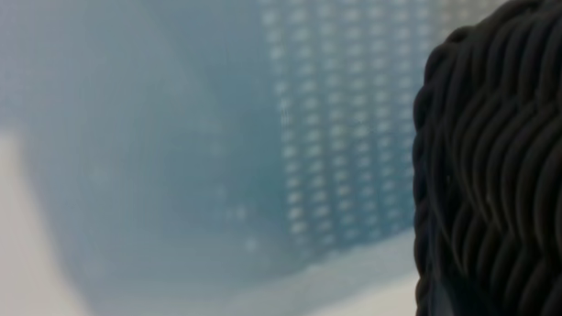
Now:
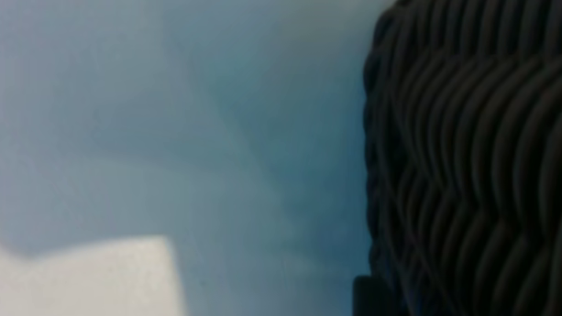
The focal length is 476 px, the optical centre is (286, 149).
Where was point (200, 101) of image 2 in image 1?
[260, 15]
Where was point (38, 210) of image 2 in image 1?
[167, 90]
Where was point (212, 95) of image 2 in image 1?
[268, 11]
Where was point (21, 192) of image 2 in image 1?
[157, 77]
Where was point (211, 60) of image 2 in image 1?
out of view
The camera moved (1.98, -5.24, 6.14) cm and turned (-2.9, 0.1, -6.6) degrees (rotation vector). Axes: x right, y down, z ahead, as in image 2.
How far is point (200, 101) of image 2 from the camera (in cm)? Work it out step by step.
Same point in image 1: (260, 15)
Lens distortion: small
With the camera's turn undone = (260, 15) rotated by (2.9, -0.1, 6.6) degrees = (276, -14)
Shift in y = -14 - 101 = -115 px
Pixels from centre = -14 - 149 = -163 px
Depth = (focal length * move down - pixels from centre * move ahead) / shift = (476 * (-5.24) - (-163) * 6.14) / (-115) = (-2494.24 - (-1000.82)) / (-115) = -1493.42 / (-115) = 13.0 cm
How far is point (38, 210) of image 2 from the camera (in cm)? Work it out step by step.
Same point in image 1: (167, 90)
Lens distortion: small
With the camera's turn undone = (167, 90) rotated by (2.9, -0.1, 6.6) degrees = (174, 52)
Shift in y = 52 - 210 = -158 px
Pixels from centre = 52 - 149 = -97 px
Depth = (focal length * move down - pixels from centre * move ahead) / shift = (476 * (-5.24) - (-97) * 6.14) / (-158) = (-2494.24 - (-595.58)) / (-158) = -1898.66 / (-158) = 12.0 cm
